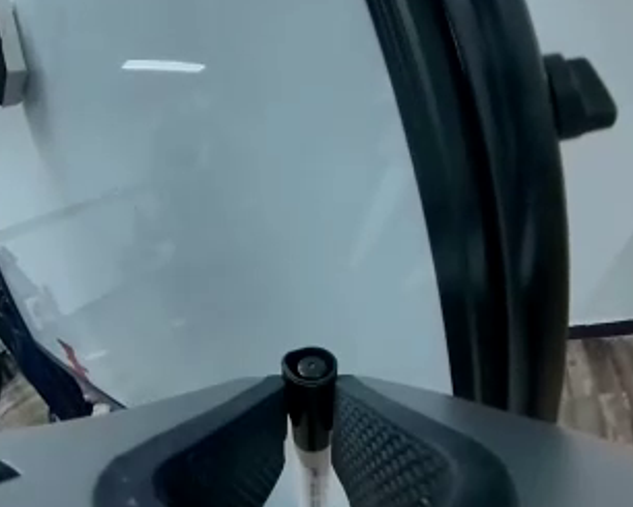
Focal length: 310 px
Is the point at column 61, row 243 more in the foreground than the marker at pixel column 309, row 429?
no
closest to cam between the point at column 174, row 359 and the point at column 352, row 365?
point at column 352, row 365
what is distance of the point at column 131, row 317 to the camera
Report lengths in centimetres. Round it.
25
